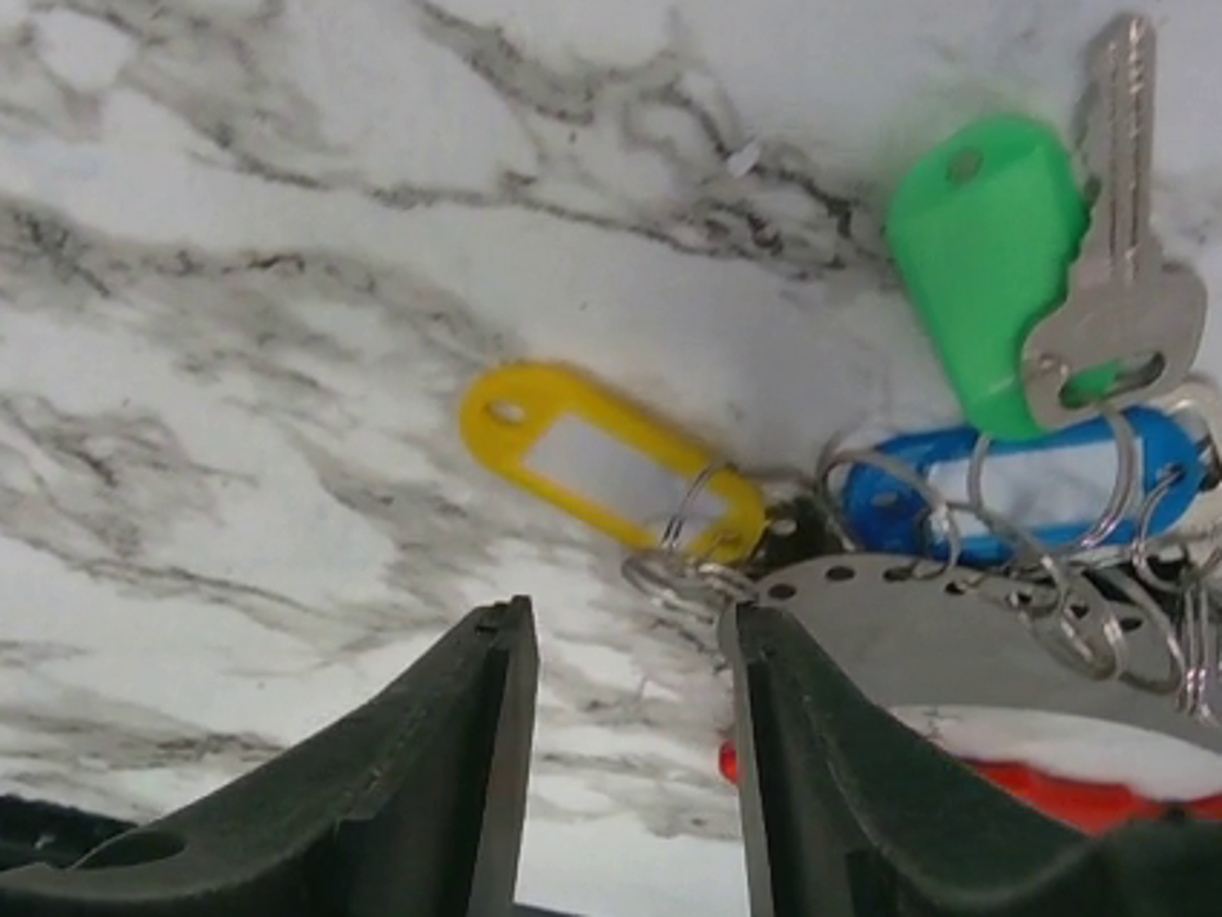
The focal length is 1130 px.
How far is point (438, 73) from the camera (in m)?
0.124
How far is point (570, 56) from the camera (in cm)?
12.2
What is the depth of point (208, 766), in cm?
23.5
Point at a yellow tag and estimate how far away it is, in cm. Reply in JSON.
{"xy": [556, 432], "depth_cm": 16.2}
